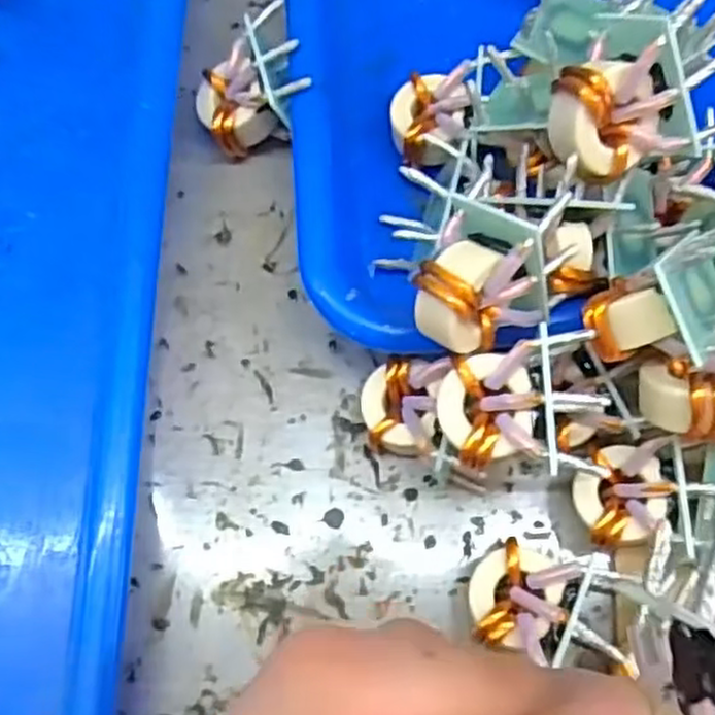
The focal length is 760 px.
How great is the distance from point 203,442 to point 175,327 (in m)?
0.039

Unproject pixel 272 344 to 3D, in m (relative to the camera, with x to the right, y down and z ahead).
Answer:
(-0.028, -0.004, 0.247)

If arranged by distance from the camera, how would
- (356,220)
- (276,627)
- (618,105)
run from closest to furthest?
(618,105) < (276,627) < (356,220)

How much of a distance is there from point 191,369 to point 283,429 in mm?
35

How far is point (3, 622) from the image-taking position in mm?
210

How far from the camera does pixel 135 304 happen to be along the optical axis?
215 millimetres

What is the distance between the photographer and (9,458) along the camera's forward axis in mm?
226

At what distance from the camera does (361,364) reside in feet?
0.806

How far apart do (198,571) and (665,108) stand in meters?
0.182

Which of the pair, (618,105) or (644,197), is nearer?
(618,105)

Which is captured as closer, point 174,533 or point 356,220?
point 174,533

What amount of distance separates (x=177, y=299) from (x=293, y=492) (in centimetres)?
7.3

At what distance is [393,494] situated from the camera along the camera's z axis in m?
0.234

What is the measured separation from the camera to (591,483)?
22.4cm

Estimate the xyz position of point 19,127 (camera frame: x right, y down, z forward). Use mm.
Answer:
(-116, -79, 261)

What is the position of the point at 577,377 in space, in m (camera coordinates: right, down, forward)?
(0.066, 0.006, 0.229)

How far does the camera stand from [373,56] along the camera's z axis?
0.278 metres

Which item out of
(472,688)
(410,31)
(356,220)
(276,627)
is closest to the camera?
(472,688)

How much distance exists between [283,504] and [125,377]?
0.061 m

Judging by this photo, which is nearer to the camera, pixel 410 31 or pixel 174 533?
pixel 174 533

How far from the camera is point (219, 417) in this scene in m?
0.237

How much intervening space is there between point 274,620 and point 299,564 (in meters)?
0.018

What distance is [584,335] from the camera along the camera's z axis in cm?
19.6
